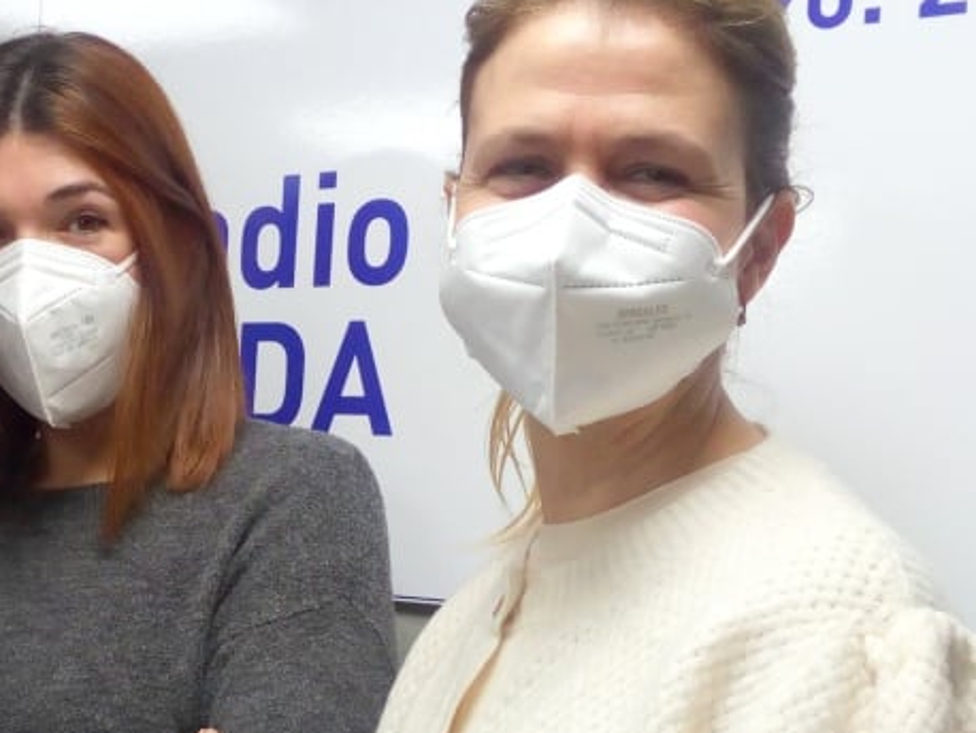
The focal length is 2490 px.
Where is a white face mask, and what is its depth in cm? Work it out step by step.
Position in the image: (589, 301)
Opposite edges: (444, 297), (736, 303)
Span in the image = √((736 − 444)² + (303 − 297)²) = 292 px
True span ≈ 14.0 cm
Distance from the camera = focal length × true span ÷ span in the image = 2490 × 14.0 ÷ 292 = 119.4 cm
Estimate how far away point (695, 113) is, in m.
1.181
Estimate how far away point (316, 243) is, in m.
1.748
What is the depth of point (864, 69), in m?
1.513
